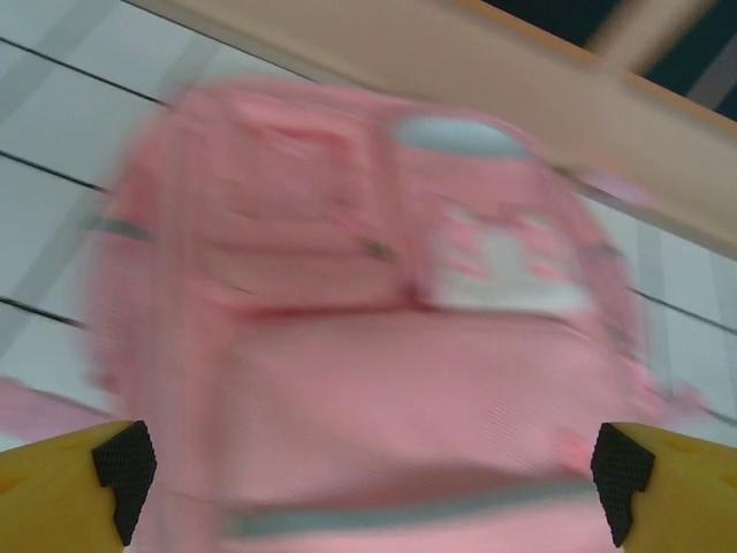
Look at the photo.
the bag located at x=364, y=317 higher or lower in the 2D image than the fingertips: higher
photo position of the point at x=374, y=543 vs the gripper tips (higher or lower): lower
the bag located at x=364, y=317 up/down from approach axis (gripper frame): down 5.4 centimetres
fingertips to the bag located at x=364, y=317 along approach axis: 14.1 centimetres
